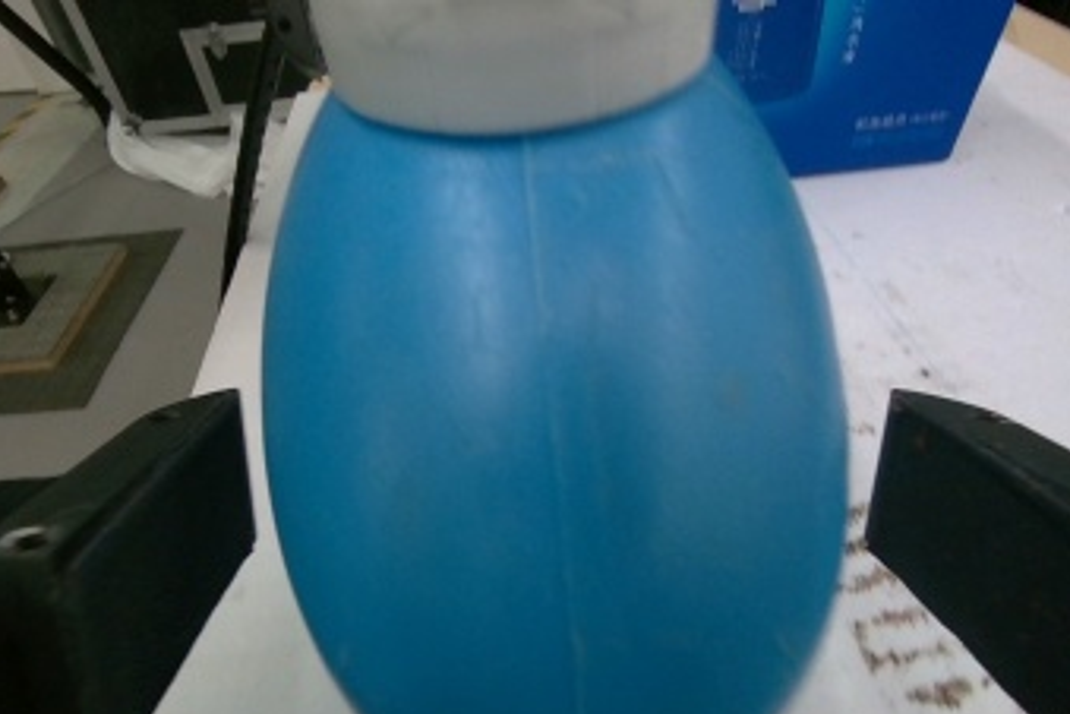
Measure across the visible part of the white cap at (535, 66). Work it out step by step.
Real span: about 2.8 cm
Edges: (329, 66), (702, 66)
Span in the image = 702 - 329 = 373 px
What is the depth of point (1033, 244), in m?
0.307
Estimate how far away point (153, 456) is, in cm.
7.5
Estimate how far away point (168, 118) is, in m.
1.839
